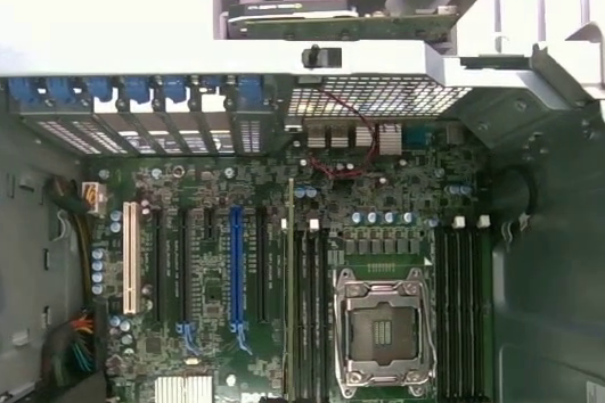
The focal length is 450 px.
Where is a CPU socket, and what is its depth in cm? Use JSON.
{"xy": [384, 344], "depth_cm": 35.8}
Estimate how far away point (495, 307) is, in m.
0.362
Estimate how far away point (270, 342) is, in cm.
35.9
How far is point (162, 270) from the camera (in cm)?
35.6
